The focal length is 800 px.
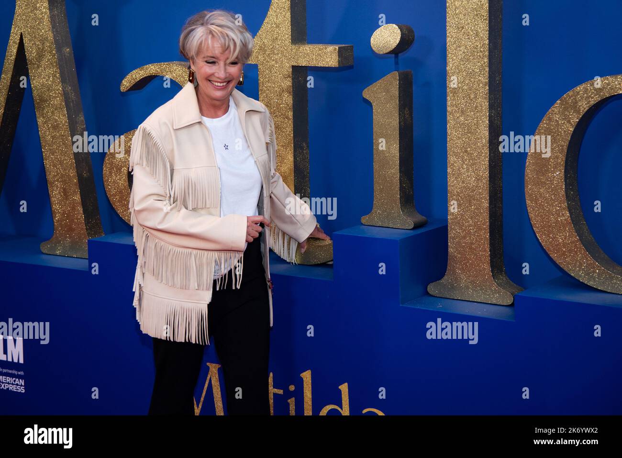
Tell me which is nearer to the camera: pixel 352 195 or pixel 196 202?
pixel 196 202

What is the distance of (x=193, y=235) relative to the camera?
2291mm

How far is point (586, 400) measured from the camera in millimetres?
2395

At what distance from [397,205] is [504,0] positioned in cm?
78

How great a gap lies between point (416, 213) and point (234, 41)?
935 millimetres

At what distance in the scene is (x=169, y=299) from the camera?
7.89ft

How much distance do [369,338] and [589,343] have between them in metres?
0.73

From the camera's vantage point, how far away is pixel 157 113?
235cm

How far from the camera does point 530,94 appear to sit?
269cm

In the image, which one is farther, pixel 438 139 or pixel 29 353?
pixel 29 353

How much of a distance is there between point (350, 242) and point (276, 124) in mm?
564

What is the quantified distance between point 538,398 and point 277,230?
3.35 feet

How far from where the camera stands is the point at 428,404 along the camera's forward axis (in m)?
2.67

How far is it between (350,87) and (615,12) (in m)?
0.98

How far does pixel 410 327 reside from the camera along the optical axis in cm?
265

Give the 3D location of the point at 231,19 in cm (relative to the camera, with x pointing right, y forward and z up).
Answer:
(-23, 234, 61)

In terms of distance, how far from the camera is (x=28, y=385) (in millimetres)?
3498

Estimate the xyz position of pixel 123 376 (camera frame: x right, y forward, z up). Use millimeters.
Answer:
(-762, 3258, -601)

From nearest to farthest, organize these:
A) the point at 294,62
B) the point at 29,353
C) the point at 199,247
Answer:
1. the point at 199,247
2. the point at 294,62
3. the point at 29,353

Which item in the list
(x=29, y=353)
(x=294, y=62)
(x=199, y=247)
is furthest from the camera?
(x=29, y=353)

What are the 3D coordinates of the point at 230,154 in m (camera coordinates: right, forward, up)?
(-0.24, 2.38, 0.22)

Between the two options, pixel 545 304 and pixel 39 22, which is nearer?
pixel 545 304

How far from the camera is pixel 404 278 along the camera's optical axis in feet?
8.73
